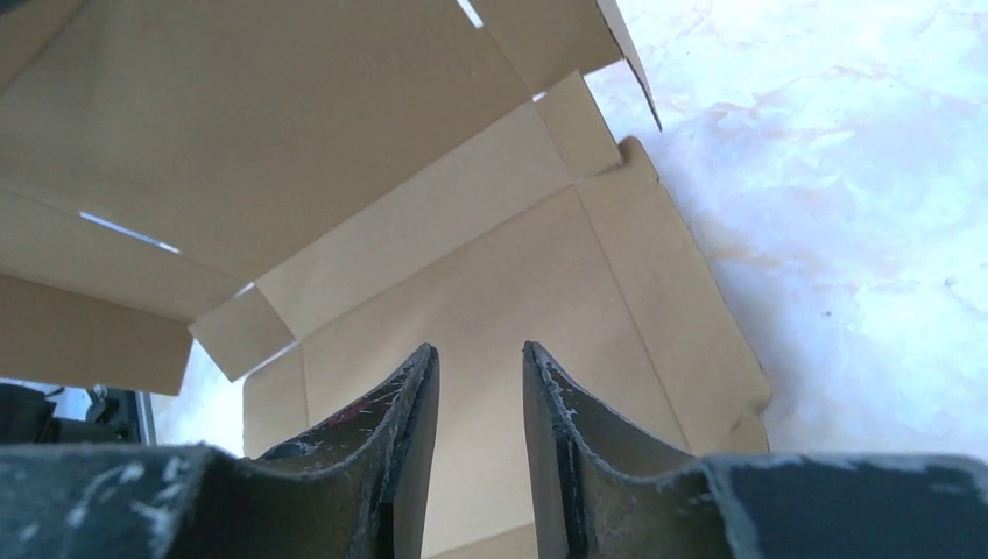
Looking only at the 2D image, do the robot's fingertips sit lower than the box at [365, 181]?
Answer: Yes
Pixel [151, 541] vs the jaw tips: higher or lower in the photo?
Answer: Lower
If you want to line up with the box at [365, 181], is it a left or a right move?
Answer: Left
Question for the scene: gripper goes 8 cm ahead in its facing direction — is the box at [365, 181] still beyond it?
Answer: Yes
